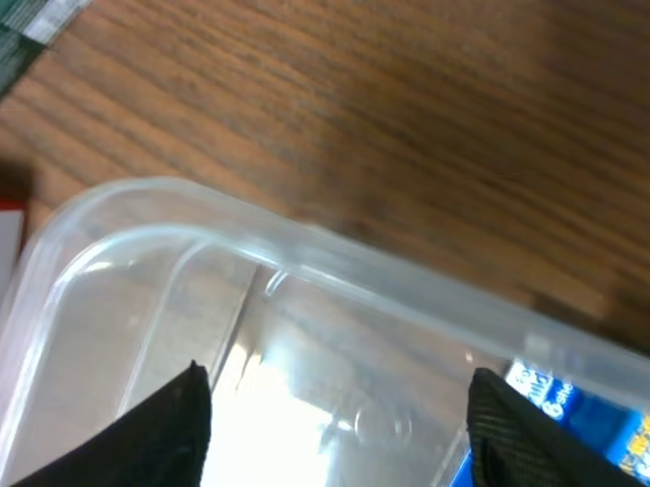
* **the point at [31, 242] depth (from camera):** 17.0 cm
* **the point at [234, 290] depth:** 16.3 cm
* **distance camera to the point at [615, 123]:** 14.3 cm
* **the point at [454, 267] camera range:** 15.4 cm
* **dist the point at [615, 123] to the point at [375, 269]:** 9.4 cm
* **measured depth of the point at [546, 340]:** 15.2 cm
